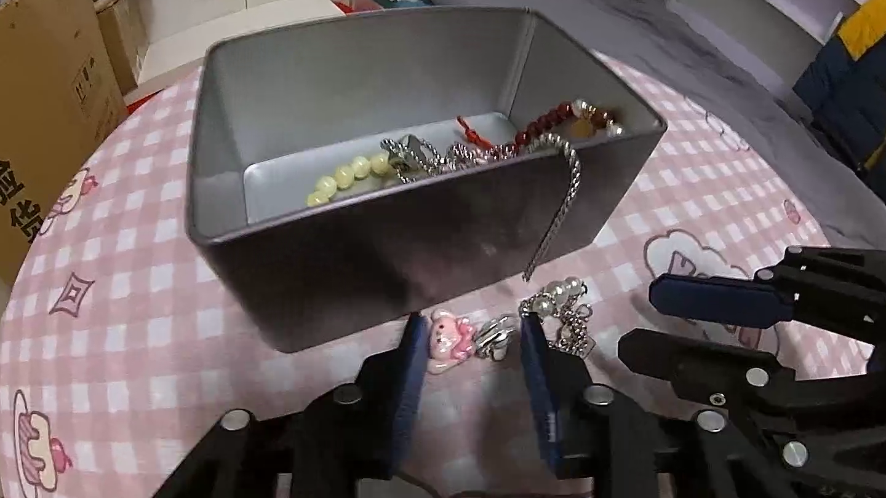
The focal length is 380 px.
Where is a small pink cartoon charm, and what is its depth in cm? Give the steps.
Position in the image: (452, 333)
Endpoints: (450, 367), (453, 314)
Apparent size = sqrt((453 - 450)^2 + (367 - 314)^2) = 53 px
Physical size: about 1.8 cm
Depth = focal length * physical size / apparent size = 380 * 1.8 / 53 = 12.9 cm
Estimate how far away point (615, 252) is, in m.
0.163
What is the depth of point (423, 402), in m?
0.112
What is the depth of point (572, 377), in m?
0.086
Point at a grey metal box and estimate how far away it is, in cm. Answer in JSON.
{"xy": [288, 100], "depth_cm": 13.8}
